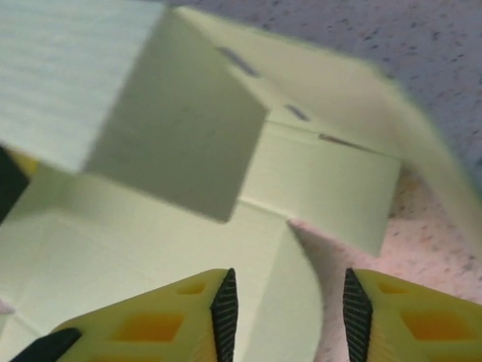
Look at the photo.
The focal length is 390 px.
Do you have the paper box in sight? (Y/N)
Y

